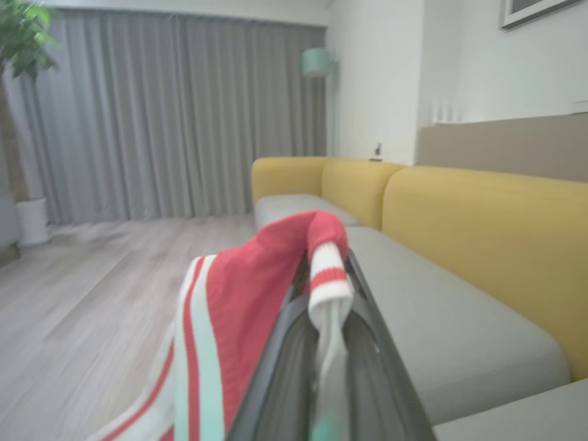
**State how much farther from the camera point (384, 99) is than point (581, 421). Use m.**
1.77

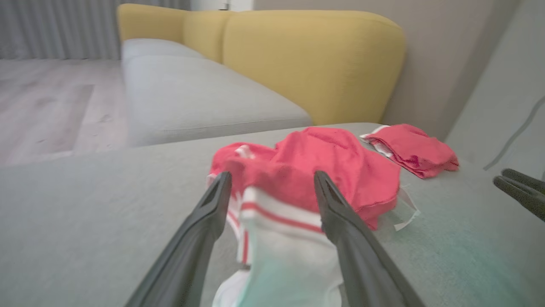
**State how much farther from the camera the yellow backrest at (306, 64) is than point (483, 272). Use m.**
0.57

